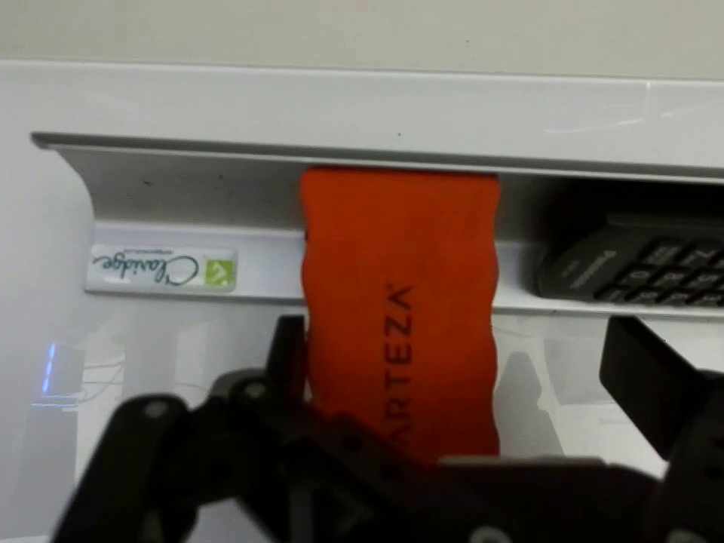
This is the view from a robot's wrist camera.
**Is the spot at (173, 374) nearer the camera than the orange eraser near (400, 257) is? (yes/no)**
no

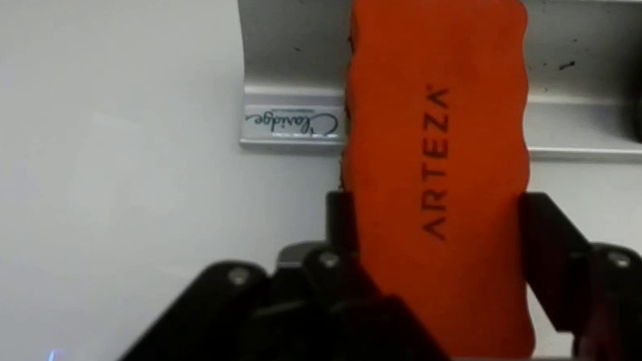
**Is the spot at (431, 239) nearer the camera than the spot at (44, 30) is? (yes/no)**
yes

